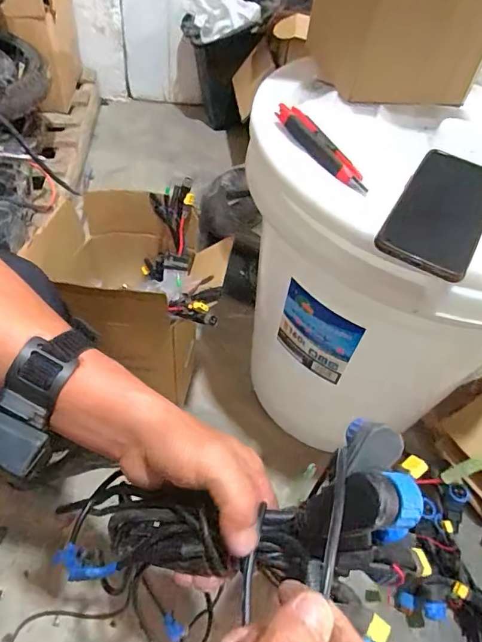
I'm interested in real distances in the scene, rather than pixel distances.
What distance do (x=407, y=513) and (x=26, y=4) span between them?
52.07 inches

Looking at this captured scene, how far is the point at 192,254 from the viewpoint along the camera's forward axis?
73.4 centimetres

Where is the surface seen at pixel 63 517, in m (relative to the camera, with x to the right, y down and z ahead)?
(-0.278, 0.309, 0.701)

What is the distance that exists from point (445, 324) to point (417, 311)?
0.119ft

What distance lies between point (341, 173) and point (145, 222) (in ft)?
1.197

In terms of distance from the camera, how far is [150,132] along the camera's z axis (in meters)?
1.503

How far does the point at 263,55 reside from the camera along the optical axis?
48.94 inches

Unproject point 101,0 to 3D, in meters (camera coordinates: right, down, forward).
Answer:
(-0.425, -0.981, 1.367)

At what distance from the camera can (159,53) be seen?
4.749 feet

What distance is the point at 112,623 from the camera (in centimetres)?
62.9

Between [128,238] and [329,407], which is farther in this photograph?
[329,407]

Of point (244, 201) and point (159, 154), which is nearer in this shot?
point (244, 201)

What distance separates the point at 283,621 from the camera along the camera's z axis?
7.43 inches

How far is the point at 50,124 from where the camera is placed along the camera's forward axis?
1.217 m

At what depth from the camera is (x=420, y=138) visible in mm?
555

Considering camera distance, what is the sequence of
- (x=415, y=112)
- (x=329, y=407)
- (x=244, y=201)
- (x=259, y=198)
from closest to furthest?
(x=259, y=198) < (x=415, y=112) < (x=329, y=407) < (x=244, y=201)

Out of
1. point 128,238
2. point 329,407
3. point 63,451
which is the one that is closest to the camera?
point 63,451

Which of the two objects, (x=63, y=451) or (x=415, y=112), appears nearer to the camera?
(x=415, y=112)

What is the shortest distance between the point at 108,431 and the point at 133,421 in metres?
0.023

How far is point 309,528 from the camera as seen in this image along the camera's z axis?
0.901ft

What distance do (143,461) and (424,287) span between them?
295 mm

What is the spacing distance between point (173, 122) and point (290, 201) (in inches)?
49.13

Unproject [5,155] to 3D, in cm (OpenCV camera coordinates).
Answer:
(-46.4, -32.7, 88.1)
